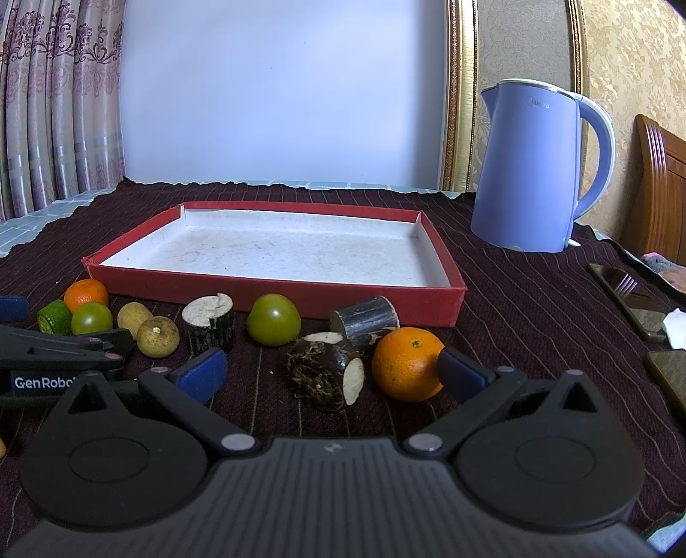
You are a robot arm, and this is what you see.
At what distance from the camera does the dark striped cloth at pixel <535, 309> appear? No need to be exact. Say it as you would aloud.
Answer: Nine inches
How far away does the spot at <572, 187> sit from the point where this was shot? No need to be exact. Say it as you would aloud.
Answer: Thirteen inches
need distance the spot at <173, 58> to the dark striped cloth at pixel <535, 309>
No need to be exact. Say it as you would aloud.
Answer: Fifty inches
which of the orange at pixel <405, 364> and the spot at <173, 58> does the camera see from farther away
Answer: The spot at <173, 58>
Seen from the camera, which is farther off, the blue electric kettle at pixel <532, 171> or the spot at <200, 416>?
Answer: The blue electric kettle at pixel <532, 171>
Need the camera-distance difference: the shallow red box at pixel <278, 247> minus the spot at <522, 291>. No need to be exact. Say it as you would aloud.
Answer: Three inches
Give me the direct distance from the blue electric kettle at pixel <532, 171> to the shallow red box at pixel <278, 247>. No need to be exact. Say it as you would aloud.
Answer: Thirteen inches
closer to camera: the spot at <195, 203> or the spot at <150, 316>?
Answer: The spot at <150, 316>
